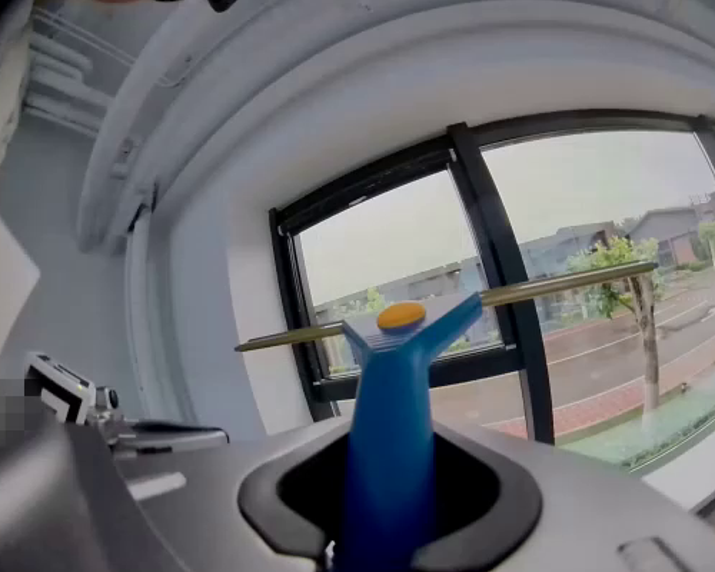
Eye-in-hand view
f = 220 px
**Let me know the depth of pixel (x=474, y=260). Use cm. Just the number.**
73.4

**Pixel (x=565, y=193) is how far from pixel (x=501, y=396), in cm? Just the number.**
82.9

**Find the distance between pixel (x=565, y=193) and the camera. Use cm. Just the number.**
56.5

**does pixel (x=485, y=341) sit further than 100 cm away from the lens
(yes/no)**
No.

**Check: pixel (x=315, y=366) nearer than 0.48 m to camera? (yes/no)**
No.

